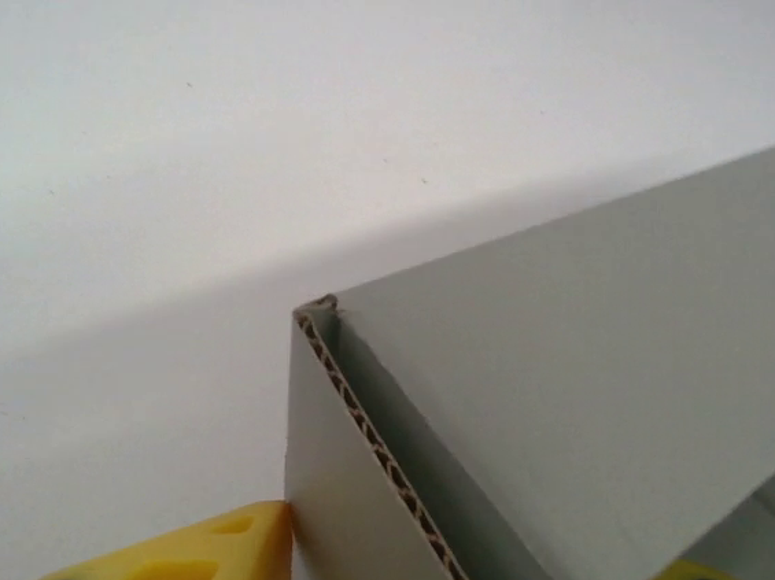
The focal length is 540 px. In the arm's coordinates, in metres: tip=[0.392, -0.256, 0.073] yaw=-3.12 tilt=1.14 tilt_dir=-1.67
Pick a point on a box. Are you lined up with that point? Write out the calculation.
Box: pixel (472, 520)
Where the gripper would land if lowered straight down: (371, 528)
Gap right in the image ≈ 0.004 m
Gap up in the image ≈ -0.009 m
Image right, in the arm's axes = (cos(yaw), sin(yaw)) = (cos(-3.12), sin(-3.12)) = (-1.000, -0.022)
Image up, in the arm's axes = (-sin(yaw), cos(yaw)) = (0.022, -1.000)
Move = gap right * image right + gap up * image up = 0.004 * (-1.000, -0.022) + (-0.009) * (0.022, -1.000) = (-0.004, 0.009) m
New position = tip + move = (0.392, -0.256) + (-0.004, 0.009) = (0.388, -0.247) m
Length of the move = sqrt((-0.004)^2 + 0.009^2) = 0.010 m
Lined up (within 0.02 m)? 0.010 < 0.02, so yes
